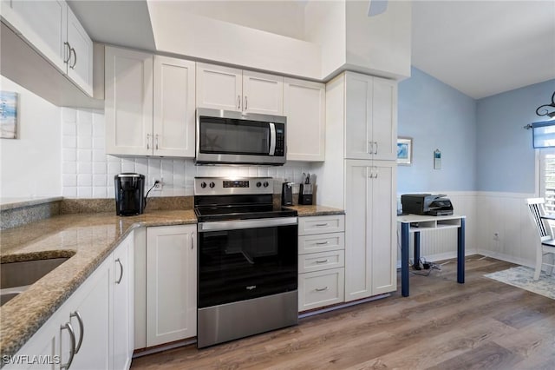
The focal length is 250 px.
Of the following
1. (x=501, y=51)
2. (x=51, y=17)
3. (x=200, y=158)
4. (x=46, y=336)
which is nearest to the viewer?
(x=46, y=336)

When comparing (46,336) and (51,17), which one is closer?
(46,336)

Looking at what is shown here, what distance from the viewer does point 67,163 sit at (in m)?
2.06

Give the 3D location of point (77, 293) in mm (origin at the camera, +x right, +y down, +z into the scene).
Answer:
(-665, 359, 835)

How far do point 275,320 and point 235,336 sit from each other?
332 millimetres

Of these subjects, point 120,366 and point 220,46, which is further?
point 220,46

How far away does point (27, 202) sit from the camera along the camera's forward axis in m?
1.58

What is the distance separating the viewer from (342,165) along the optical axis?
240cm

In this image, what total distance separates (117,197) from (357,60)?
7.61 feet

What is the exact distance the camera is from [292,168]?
111 inches

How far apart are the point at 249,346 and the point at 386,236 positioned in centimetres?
165

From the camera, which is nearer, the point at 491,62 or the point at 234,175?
the point at 234,175

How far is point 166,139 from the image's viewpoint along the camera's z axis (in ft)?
6.77

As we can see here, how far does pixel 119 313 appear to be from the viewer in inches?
52.7

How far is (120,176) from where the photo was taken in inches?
74.6

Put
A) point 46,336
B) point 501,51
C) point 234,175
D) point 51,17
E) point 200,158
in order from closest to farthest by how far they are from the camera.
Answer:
point 46,336 → point 51,17 → point 200,158 → point 234,175 → point 501,51

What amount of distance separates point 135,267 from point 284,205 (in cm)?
143

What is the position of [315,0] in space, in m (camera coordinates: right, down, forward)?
(0.40, -1.94, 2.64)

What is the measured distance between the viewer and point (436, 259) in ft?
12.5

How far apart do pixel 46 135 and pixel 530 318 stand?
14.3ft

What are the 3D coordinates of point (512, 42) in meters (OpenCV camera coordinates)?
(2.80, -1.69, 2.99)

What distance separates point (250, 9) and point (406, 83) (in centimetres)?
234

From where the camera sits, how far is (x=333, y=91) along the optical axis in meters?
2.53
